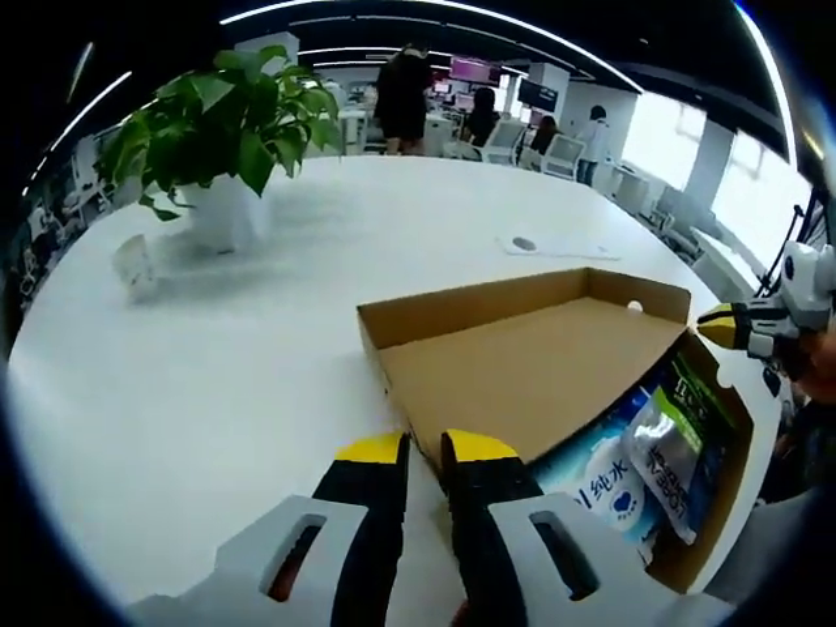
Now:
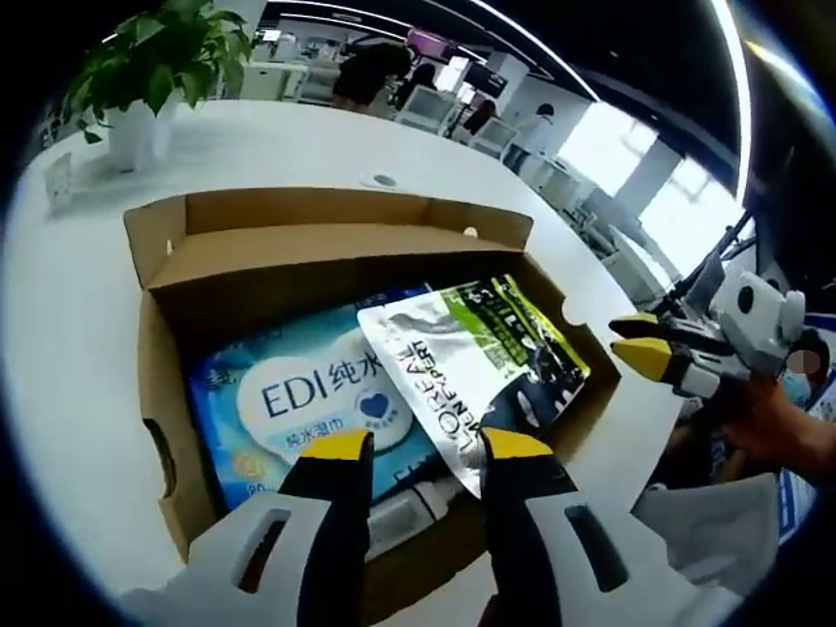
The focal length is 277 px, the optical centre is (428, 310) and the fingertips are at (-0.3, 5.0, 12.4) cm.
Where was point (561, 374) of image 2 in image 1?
[719, 434]
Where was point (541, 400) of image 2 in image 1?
[713, 462]
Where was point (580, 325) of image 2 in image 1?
[729, 387]
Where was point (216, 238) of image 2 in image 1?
[412, 353]
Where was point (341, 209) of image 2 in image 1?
[522, 300]
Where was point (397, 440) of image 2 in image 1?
[636, 522]
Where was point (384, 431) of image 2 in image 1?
[628, 519]
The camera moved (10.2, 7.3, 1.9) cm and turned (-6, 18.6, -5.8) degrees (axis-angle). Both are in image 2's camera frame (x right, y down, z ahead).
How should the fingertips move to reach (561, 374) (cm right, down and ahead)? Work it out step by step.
In image 1: (719, 434)
Lens distortion: too large to triangulate
Depth ≈ 18.5 cm
Right of the camera ≈ 9.9 cm
Down from the camera ≈ 4.7 cm
From the fingertips = (right, down, depth) − fingertips = (9.9, 4.7, 18.5) − (-0.3, 5.0, 12.4) = (10.2, -0.3, 6.1) cm
Between the fingers? no
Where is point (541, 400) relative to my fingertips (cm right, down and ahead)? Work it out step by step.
In image 1: (713, 462)
Lens distortion: too large to triangulate
Depth ≈ 16.4 cm
Right of the camera ≈ 7.4 cm
Down from the camera ≈ 5.9 cm
From the fingertips = (right, down, depth) − fingertips = (7.4, 5.9, 16.4) − (-0.3, 5.0, 12.4) = (7.7, 0.9, 4.0) cm
Between the fingers? no
